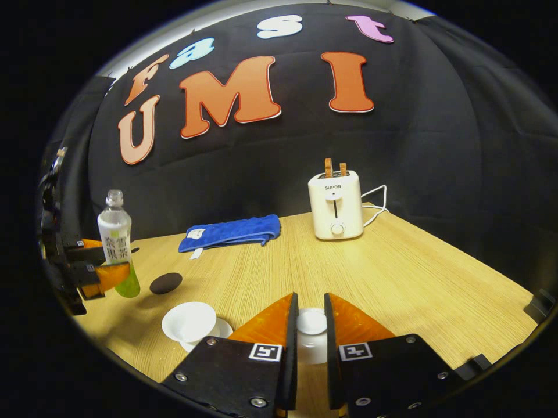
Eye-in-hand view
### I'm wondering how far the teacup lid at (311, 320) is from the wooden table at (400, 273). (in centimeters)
23.3

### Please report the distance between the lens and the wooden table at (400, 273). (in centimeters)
25.1

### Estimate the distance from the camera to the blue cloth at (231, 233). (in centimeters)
57.8

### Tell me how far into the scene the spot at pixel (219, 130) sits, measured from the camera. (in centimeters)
58.5

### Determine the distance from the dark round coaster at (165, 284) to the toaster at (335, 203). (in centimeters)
46.8

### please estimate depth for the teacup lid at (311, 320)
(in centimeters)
11.1

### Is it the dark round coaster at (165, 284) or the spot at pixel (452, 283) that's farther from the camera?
dark round coaster at (165, 284)

